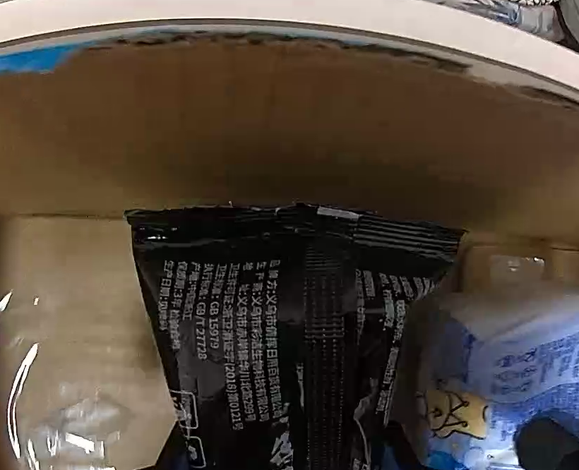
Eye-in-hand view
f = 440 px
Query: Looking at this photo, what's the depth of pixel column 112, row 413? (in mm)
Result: 143 millimeters
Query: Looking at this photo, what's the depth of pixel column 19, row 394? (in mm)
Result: 137 millimeters
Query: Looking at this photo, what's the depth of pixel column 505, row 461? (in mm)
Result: 112 millimeters
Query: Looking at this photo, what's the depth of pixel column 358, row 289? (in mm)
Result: 103 millimeters
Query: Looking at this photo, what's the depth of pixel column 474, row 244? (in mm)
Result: 170 millimeters
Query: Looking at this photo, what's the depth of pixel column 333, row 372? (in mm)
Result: 103 millimeters
